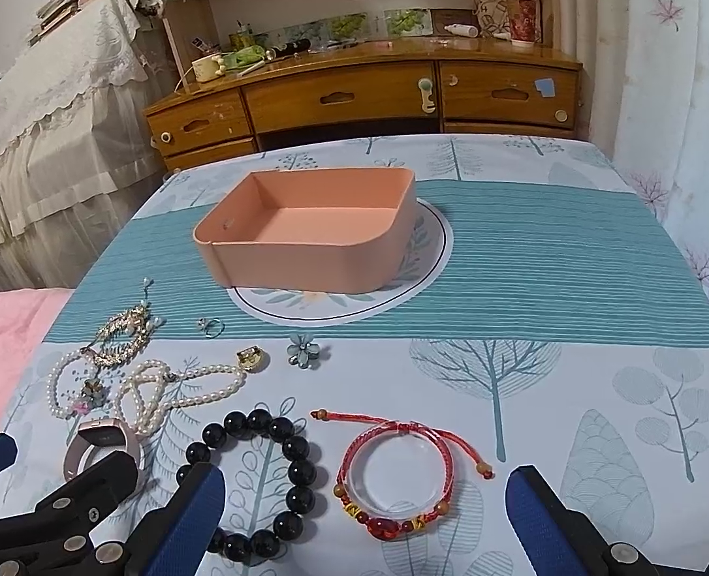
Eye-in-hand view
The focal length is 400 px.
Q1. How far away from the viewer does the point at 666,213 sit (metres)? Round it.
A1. 0.47

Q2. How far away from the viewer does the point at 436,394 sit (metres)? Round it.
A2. 0.23

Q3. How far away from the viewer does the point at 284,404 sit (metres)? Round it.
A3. 0.24

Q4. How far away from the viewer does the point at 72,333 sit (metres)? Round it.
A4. 0.35

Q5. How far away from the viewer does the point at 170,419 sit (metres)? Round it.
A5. 0.24

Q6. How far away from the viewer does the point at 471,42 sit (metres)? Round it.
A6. 0.99

